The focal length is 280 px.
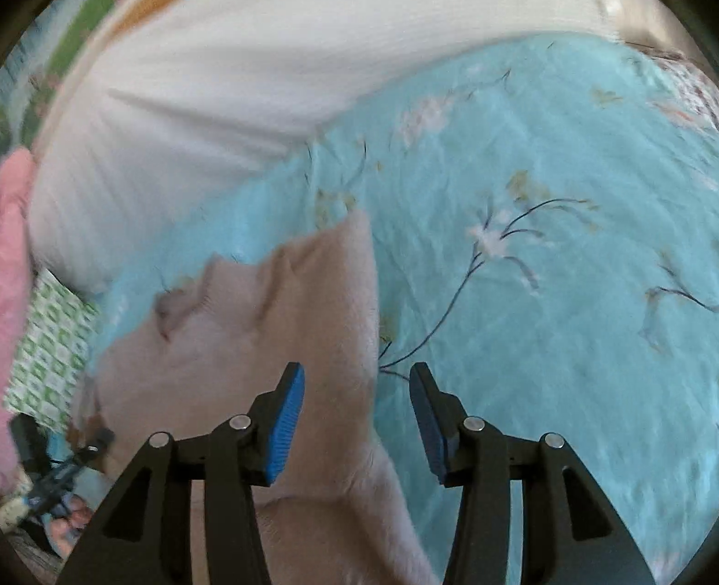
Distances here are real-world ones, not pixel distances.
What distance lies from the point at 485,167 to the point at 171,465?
26.9 centimetres

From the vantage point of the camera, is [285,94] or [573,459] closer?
[573,459]

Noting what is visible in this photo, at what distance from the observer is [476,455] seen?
0.208 ft

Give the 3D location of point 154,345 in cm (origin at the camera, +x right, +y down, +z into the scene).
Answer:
(-27.6, 7.0, 30.4)

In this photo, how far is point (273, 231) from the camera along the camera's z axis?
30.9 centimetres

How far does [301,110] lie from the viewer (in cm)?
32.4

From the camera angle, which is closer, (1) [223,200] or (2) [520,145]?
(2) [520,145]

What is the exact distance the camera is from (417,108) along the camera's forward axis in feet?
0.920

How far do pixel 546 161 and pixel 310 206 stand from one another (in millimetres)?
239

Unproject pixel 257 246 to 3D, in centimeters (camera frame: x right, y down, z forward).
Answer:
(-11.7, -5.3, 30.9)

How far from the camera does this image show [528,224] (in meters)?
0.168

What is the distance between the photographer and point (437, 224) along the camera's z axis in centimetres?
20.5

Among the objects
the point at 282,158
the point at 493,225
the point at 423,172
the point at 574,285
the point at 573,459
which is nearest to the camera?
the point at 573,459

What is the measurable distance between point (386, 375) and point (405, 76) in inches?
15.64

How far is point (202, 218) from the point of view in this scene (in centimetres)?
38.6

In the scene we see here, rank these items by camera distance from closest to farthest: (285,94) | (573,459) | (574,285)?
(573,459), (574,285), (285,94)

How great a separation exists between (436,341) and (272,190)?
0.969 ft

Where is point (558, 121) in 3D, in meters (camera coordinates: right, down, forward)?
(0.196, -0.170, 0.189)

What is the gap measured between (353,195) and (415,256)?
10.5 centimetres

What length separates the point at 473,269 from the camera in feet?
0.574

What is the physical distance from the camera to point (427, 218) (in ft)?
0.696

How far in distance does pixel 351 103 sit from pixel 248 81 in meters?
0.146

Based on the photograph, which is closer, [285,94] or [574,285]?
[574,285]
